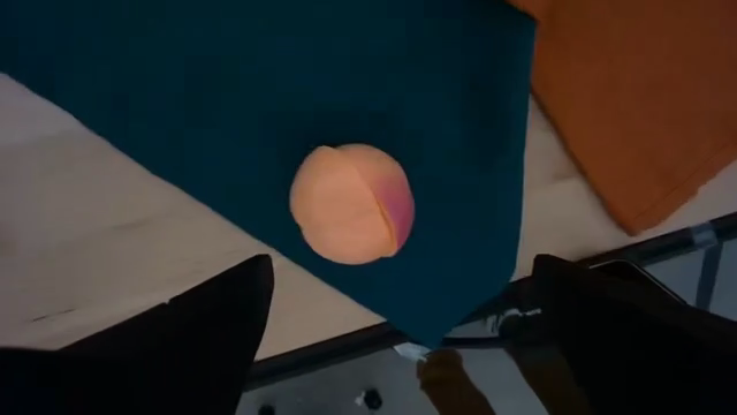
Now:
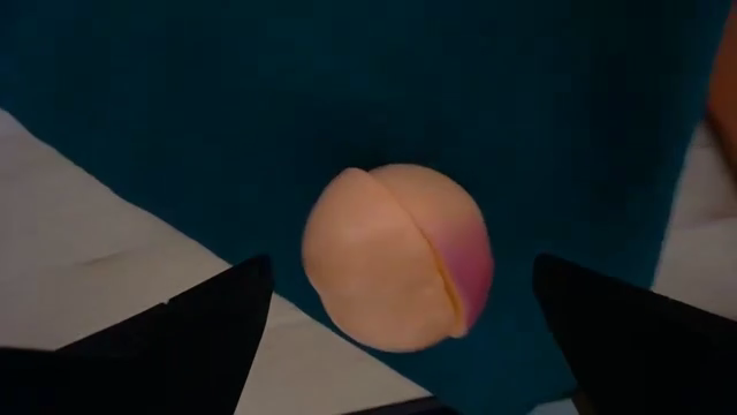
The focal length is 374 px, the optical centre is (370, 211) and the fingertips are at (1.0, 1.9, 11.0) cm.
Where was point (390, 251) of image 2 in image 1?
[346, 192]
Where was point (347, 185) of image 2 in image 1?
[319, 155]
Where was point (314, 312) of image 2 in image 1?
[294, 254]
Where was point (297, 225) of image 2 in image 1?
[285, 186]
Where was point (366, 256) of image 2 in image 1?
[332, 195]
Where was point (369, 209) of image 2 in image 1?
[333, 169]
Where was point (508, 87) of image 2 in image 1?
[415, 95]
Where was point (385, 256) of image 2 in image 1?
[343, 195]
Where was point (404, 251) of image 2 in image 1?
[355, 194]
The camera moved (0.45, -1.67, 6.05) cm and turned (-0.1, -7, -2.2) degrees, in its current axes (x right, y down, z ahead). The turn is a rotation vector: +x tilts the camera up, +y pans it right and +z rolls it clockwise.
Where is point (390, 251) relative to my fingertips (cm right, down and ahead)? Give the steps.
In image 1: (346, 192)
Lens distortion: small
Corrected for the turn = (346, 192) rotated by (0.1, 7, 2.2) degrees = (392, 191)
Disparity in y = 191 - 251 = -60 px
Pixels from centre = 191 - 211 = -20 px
Depth = (focal length * move down - pixels from centre * move ahead) / disparity = (374 * (-1.67) - (-20) * 6.05) / (-60) = (-624.58 - (-121)) / (-60) = -503.58 / (-60) = 8.4 cm
Right of the camera = (x - centre x) * depth / focal length = (390 - 370) * 8.4 / 374 = 0.4 cm
Down from the camera = (y - centre y) * depth / focal length = (251 - 211) * 8.4 / 374 = 0.9 cm
From the fingertips = (right, down, depth) - fingertips = (0.4, 0.9, 8.4) - (1.0, 1.9, 11.0) = (-0.6, -1.0, -2.6) cm
Would closing now pinch that exact spot? no
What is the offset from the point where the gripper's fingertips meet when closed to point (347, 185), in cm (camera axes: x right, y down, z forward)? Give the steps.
In image 1: (319, 155)
Lens distortion: small
Corrected for the turn = (319, 155) rotated by (0.1, 7, 2.2) degrees = (367, 154)
Disparity in y = 154 - 185 = -31 px
Pixels from centre = 154 - 211 = -57 px
Depth = (focal length * move down - pixels from centre * move ahead) / disparity = (374 * (-1.67) - (-57) * 6.05) / (-31) = (-624.58 - (-344.85)) / (-31) = -279.73 / (-31) = 9.0 cm
Right of the camera = (x - centre x) * depth / focal length = (347 - 370) * 9.0 / 374 = -0.6 cm
Down from the camera = (y - centre y) * depth / focal length = (185 - 211) * 9.0 / 374 = -0.6 cm
From the fingertips = (right, down, depth) - fingertips = (-0.6, -0.6, 9.0) - (1.0, 1.9, 11.0) = (-1.6, -2.5, -2.0) cm
Would closing now pinch that exact spot? no
